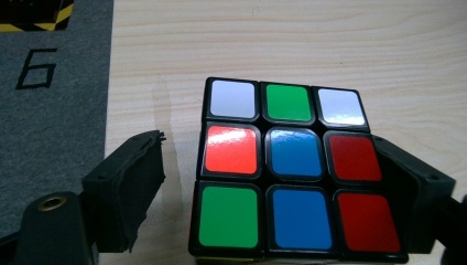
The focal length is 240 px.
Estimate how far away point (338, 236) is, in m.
0.056
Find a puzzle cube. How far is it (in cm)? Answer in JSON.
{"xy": [294, 170], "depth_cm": 6.3}
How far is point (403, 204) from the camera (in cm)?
6.2
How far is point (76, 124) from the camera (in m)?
0.823
